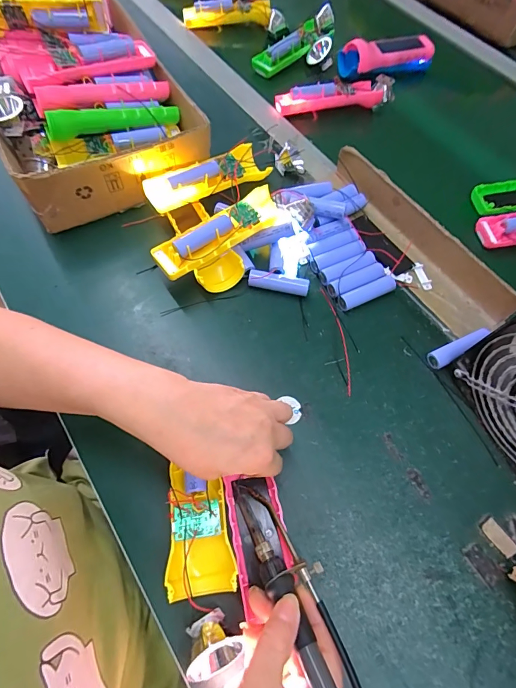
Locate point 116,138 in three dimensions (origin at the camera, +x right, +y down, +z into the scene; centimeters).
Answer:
(-17.3, -25.3, 45.3)

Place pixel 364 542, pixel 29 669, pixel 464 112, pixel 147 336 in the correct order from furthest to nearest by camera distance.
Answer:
pixel 464 112
pixel 147 336
pixel 364 542
pixel 29 669

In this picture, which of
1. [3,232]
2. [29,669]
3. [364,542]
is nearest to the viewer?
[29,669]

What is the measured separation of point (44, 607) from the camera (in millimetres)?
181

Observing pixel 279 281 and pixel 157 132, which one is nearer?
pixel 279 281

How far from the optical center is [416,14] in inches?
29.99

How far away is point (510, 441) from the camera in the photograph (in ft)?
1.063

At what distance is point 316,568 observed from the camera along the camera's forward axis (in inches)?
10.02

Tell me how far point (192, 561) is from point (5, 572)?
152 millimetres

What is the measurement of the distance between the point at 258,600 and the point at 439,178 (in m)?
0.779

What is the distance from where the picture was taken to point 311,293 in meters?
0.411

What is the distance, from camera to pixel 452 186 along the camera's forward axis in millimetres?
745

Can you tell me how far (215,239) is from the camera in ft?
1.245

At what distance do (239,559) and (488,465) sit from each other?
0.239m

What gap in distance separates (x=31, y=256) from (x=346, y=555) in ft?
1.462

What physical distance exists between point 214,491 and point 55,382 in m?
0.147

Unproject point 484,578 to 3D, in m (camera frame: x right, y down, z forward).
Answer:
(0.184, 0.190, 0.299)

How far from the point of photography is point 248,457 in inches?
9.75

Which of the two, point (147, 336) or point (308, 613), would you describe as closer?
point (308, 613)

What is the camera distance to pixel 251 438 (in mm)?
250

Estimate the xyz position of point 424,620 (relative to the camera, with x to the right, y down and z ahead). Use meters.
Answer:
(0.129, 0.214, 0.286)

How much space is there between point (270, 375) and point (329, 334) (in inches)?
3.08

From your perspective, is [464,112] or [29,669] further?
[464,112]
